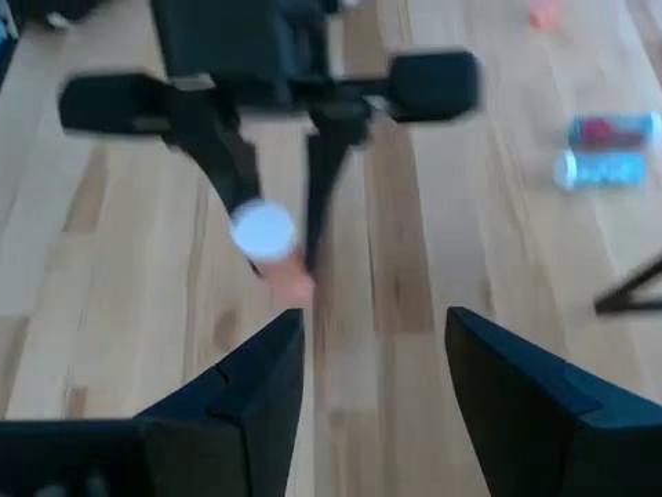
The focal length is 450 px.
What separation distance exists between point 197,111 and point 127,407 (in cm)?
22.4

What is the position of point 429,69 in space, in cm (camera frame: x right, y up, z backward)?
(4.6, 8.2, -20.5)

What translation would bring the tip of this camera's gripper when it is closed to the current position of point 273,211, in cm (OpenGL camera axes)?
(-3.8, 3.4, -8.6)

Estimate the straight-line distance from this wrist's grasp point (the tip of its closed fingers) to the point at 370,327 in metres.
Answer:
0.219

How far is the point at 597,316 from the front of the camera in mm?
313

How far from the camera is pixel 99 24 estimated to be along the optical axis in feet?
1.577

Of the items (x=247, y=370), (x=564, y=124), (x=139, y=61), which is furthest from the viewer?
(x=139, y=61)

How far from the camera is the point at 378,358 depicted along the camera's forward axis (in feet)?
1.032

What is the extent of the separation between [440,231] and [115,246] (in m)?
0.263

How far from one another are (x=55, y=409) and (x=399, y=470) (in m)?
0.242

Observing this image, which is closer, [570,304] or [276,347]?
[276,347]

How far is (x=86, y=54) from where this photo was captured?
463 millimetres

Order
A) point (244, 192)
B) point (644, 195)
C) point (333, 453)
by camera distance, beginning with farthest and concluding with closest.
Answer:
point (644, 195), point (333, 453), point (244, 192)

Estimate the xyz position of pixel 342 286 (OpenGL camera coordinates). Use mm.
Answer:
(9, -29, -338)

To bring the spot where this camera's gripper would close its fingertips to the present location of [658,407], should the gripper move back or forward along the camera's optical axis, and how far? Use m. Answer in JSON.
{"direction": "back", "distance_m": 0.050}

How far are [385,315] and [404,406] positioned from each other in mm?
64

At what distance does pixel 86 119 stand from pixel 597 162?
1.160 feet

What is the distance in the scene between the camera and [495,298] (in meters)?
0.325

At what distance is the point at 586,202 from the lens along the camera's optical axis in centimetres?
34.9

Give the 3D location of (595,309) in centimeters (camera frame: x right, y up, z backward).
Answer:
(19.0, -4.4, -31.5)

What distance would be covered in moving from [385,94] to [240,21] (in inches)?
3.10

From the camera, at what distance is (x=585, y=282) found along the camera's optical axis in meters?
0.324

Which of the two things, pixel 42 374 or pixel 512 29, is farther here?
pixel 512 29

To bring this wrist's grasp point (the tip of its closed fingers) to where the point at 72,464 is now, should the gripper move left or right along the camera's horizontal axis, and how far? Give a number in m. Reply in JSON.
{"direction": "left", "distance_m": 0.034}

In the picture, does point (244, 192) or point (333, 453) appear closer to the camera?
point (244, 192)

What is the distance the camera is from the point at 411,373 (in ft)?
1.011

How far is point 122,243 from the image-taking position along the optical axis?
368 mm
